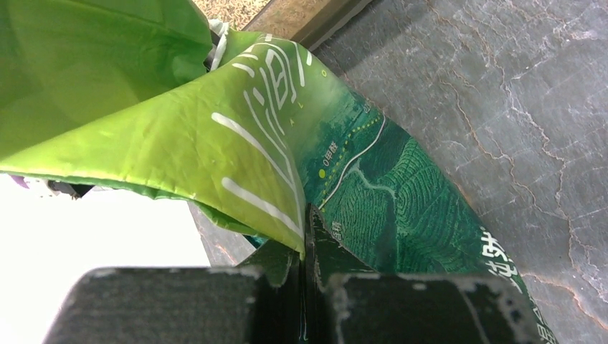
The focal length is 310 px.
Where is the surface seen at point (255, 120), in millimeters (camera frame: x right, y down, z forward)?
(-19, -18, 108)

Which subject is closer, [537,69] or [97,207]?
[537,69]

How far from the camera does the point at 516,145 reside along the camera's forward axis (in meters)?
0.212

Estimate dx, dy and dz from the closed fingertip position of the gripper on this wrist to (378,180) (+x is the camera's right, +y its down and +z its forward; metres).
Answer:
(0.045, -0.013, 0.045)

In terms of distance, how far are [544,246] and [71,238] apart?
63.3cm

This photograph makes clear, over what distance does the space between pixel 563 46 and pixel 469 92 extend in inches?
2.22

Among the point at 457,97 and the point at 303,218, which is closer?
the point at 303,218

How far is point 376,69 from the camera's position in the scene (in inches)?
10.56

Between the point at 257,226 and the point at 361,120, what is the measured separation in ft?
0.450

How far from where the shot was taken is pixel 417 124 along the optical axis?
25.7cm

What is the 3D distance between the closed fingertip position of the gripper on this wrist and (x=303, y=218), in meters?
0.028

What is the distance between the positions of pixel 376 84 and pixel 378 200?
12.8cm

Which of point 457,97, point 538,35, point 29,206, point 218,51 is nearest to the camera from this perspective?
point 218,51

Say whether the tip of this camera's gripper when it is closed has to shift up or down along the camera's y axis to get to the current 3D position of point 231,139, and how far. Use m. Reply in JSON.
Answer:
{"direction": "up", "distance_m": 0.028}

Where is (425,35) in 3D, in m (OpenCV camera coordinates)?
(0.089, -0.104, 0.234)

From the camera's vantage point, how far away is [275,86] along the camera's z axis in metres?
0.134

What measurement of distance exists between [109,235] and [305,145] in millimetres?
535

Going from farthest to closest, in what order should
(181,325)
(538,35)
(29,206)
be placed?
(29,206), (538,35), (181,325)

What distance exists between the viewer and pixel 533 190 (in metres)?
0.212

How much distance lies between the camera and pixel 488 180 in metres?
0.230

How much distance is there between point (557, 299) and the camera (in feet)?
0.718

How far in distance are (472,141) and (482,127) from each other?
1.2 cm

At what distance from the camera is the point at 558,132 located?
0.195 m

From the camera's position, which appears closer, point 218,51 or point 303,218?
point 303,218

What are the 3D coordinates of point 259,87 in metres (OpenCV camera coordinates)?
(-0.019, -0.033, 0.119)

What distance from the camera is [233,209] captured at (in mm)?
76

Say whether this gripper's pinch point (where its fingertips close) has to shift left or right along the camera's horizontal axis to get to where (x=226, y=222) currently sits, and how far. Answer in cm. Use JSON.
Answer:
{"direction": "left", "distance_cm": 1.9}
